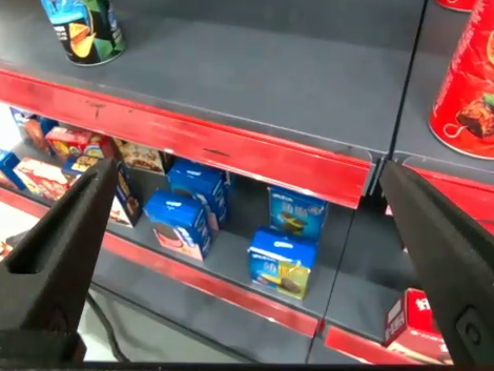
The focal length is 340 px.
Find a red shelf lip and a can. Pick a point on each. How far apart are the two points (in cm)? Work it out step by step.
Red shelf lip: pixel (261, 306), depth ≈ 62.2 cm
Can: pixel (80, 14), depth ≈ 32.1 cm
Gap across the image ≈ 43.3 cm
Depth gap = 62.2 - 32.1 = 30.1 cm
Distance = √(gap across the image² + depth gap²) = √(43.3² + 30.1²) = 52.7 cm
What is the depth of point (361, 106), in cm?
28.1
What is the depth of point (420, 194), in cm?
10.1
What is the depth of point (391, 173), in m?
0.12
